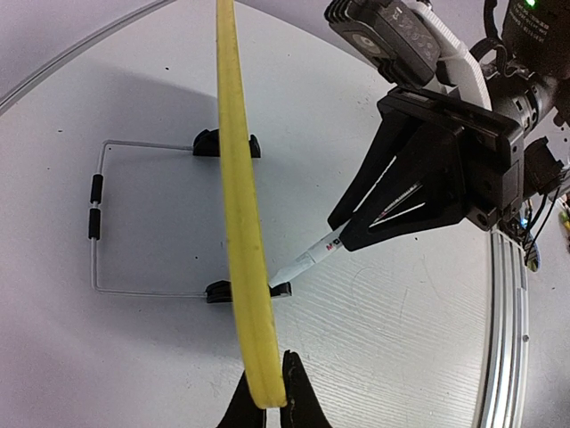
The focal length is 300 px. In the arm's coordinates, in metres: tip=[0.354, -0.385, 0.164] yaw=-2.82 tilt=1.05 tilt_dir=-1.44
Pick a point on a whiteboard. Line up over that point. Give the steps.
Whiteboard: at (191, 214)
Going straight down, the gripper lands at: (218, 372)
Error right in the image ≈ -0.037 m
Error up in the image ≈ 0.141 m
Image right, in the arm's axes = (cos(yaw), sin(yaw)) = (cos(-2.82), sin(-2.82)) = (-0.949, -0.316)
Image up, in the arm's axes = (-sin(yaw), cos(yaw)) = (0.316, -0.949)
Move = error right · image right + error up · image up = -0.037 · (-0.949, -0.316) + 0.141 · (0.316, -0.949) = (0.080, -0.122) m
New position = tip + move = (0.354, -0.385) + (0.080, -0.122) = (0.434, -0.507) m
Distance to move = √(0.080² + (-0.122)²) = 0.146 m
Lined up already (within 0.02 m)? 0.146 ≥ 0.02, so no
